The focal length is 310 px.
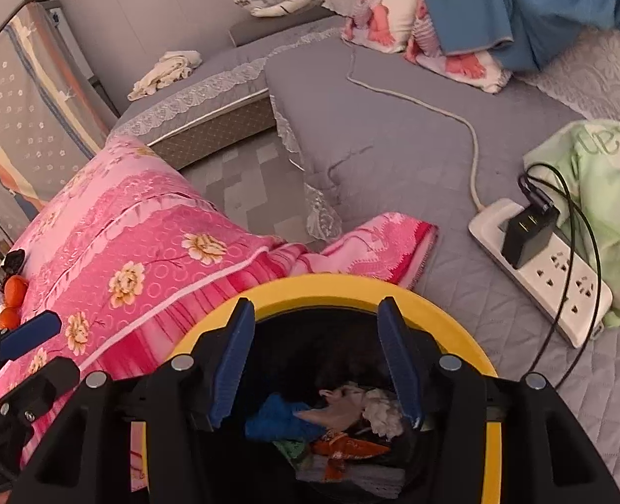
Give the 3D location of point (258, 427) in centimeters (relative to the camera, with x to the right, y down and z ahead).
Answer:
(-5.9, 20.1, 30.2)

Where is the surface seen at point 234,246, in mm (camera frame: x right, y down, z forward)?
(-76, -5, 299)

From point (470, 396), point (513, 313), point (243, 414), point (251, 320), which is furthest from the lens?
point (243, 414)

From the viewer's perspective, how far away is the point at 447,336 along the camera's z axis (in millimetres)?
182

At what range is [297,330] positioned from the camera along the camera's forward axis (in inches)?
10.11

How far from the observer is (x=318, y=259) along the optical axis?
328 millimetres

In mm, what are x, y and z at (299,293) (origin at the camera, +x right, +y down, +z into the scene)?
(-8, 32, 239)

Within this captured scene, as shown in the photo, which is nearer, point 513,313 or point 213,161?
point 513,313

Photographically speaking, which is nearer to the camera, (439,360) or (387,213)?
(439,360)

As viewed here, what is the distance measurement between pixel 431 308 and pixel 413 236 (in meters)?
0.171

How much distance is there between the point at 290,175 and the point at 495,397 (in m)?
1.246

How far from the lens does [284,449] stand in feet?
1.049

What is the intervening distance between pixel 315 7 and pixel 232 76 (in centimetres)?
97.2

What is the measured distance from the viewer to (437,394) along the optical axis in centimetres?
6.9

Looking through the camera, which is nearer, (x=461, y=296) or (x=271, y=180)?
(x=461, y=296)

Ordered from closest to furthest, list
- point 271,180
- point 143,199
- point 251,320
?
point 251,320, point 143,199, point 271,180

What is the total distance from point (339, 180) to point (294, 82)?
0.502 metres

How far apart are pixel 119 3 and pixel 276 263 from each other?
8.004ft

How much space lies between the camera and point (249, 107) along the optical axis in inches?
53.02

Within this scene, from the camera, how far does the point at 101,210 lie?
0.386 metres

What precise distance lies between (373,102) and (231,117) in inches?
38.52

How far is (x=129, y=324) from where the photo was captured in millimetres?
234

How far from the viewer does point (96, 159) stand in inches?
23.86
